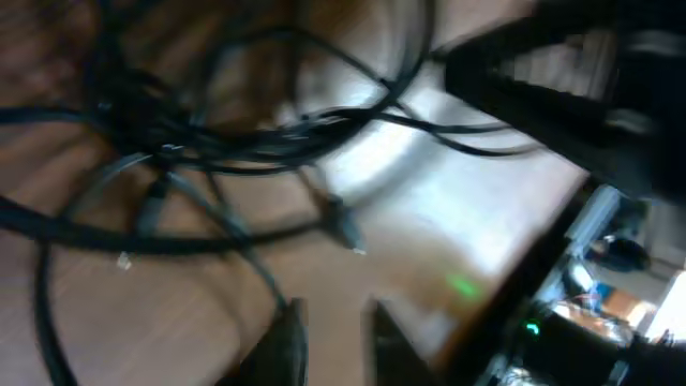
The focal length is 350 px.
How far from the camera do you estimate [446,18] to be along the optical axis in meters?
0.190

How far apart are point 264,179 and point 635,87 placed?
13.3cm

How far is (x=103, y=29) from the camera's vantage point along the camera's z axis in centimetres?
10.6

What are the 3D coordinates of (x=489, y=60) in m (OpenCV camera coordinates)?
(0.052, -0.048, 0.124)

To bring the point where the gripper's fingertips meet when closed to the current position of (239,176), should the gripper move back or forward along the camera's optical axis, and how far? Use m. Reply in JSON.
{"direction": "forward", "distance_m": 0.051}

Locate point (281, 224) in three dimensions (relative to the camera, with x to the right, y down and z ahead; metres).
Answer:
(-0.030, 0.015, 0.166)

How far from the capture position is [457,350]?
32.5 centimetres

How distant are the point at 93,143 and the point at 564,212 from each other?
1.317 feet

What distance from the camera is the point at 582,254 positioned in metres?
0.354

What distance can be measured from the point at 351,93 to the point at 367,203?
2.41 inches

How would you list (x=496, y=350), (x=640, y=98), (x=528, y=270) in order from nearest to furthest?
(x=640, y=98)
(x=496, y=350)
(x=528, y=270)

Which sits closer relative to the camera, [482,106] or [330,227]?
[482,106]

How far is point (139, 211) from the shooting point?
12.8 centimetres

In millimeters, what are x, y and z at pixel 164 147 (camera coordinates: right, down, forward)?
(-65, -17, 126)

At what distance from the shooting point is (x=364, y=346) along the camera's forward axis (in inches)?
9.31

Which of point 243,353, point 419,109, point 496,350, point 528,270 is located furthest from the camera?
point 528,270

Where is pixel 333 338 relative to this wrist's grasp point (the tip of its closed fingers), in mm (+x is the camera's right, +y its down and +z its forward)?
(-6, 56, 119)

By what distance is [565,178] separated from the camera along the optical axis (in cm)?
35.5

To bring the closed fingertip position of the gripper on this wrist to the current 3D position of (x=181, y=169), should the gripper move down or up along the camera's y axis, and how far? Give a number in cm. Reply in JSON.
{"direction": "up", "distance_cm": 4.3}

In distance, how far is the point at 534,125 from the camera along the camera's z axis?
122 millimetres

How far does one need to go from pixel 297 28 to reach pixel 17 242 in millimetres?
123

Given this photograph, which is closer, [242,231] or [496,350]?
[242,231]

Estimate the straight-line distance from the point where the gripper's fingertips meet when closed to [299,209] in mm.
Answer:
82

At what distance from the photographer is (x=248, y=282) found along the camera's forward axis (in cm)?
16.5

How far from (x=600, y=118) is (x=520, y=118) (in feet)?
0.078

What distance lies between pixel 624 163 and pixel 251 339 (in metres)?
0.172

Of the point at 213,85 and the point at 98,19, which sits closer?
the point at 98,19
